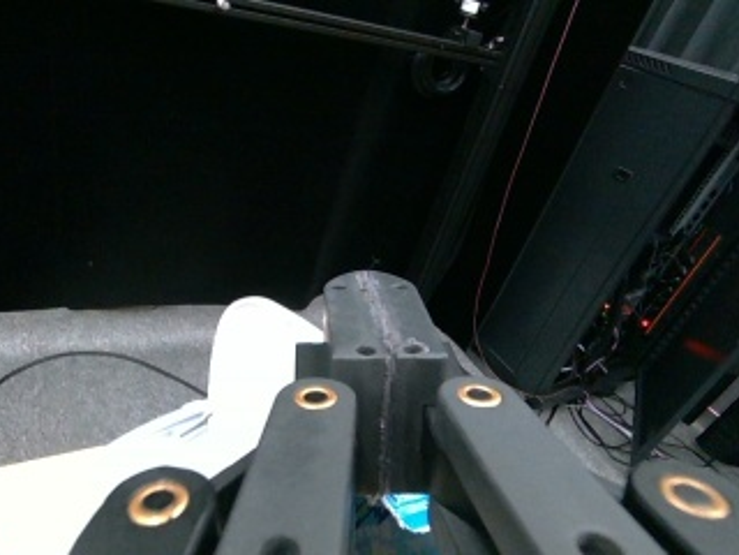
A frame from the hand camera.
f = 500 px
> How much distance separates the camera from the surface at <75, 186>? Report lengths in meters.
1.147 m
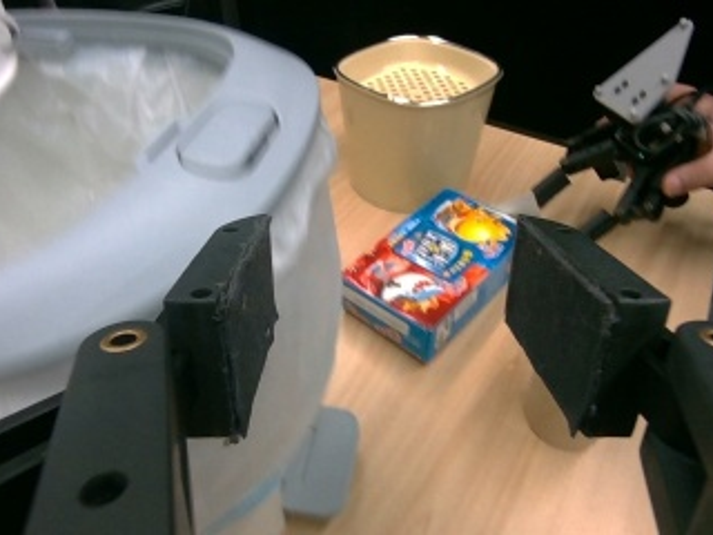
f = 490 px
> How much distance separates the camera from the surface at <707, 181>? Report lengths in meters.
0.398 m
